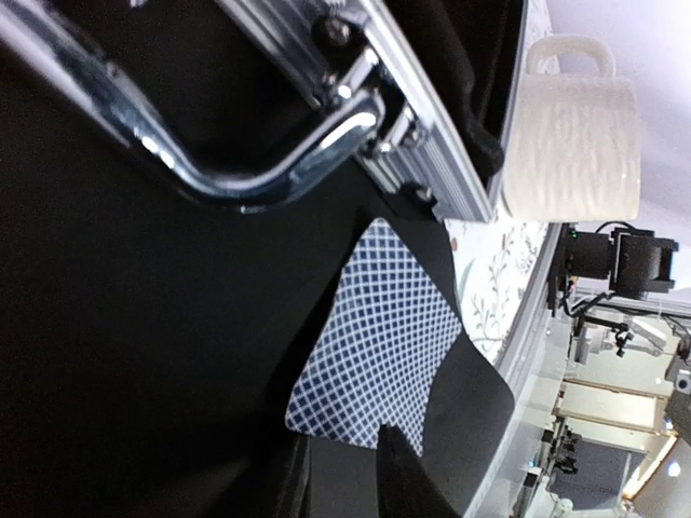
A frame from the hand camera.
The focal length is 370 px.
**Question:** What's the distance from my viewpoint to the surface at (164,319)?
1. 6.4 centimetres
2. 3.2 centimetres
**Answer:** 1

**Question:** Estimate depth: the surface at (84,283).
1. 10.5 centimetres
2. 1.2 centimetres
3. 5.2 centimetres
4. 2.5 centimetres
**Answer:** 3

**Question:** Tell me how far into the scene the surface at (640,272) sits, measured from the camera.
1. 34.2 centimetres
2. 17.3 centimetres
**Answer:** 1

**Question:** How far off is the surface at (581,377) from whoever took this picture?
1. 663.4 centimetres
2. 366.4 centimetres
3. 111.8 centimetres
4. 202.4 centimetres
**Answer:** 2

